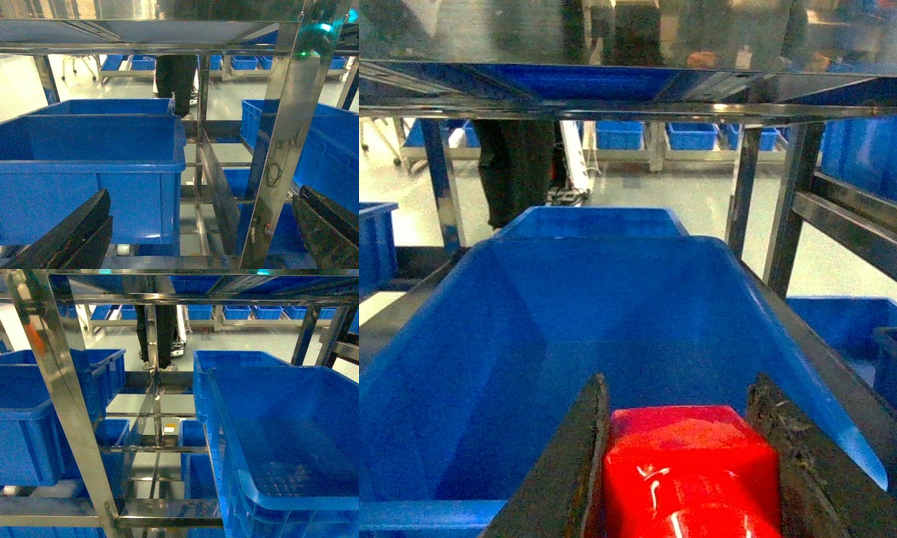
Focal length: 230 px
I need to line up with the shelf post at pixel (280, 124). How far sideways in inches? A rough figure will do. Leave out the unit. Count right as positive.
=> 3
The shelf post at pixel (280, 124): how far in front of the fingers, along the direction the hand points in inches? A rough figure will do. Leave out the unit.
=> 5
